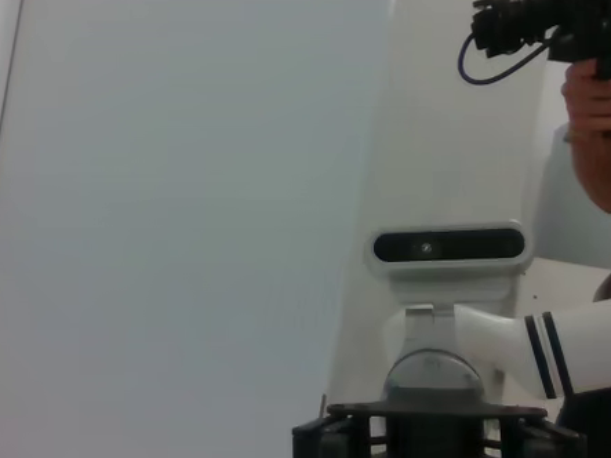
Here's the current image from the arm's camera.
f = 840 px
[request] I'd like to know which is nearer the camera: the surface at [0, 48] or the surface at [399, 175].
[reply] surface at [0, 48]
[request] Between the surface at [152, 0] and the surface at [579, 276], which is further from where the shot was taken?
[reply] surface at [579, 276]
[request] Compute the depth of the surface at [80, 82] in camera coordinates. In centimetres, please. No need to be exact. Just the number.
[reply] 84
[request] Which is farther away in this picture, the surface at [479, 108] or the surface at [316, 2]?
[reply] surface at [479, 108]
